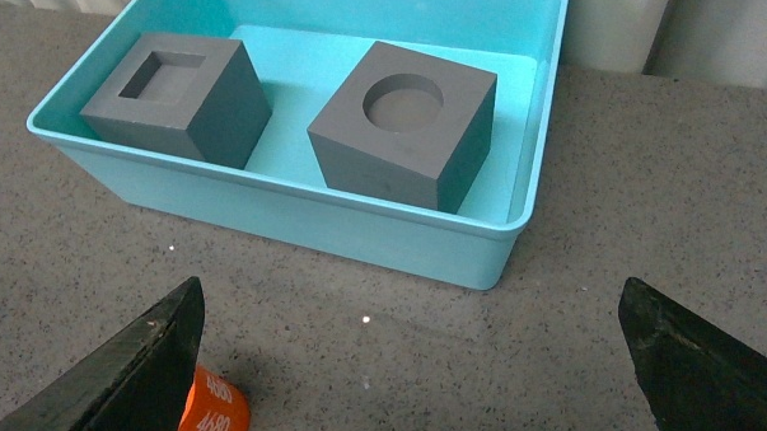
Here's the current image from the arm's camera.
the box at [285, 211] left or right of hand = left
the cylinder at [210, 421] left or right of hand = left
the cylinder at [210, 421] height off gripper centerline, wrist view (inches) = down: 6.4
fingertips to the box at [285, 211] along approach axis (inches) = 7.2
gripper advance to level with the cylinder at [210, 421] (inches) = 3.2
